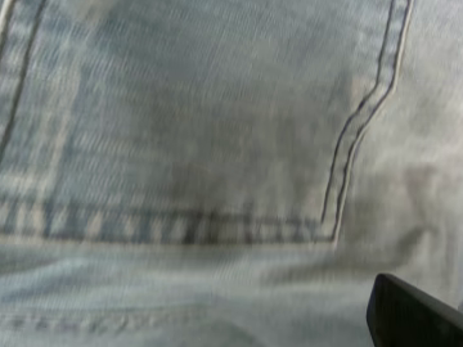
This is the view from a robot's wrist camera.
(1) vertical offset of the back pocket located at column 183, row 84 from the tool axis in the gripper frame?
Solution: up by 2.8 cm
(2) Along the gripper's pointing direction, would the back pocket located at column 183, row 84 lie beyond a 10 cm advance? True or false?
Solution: false
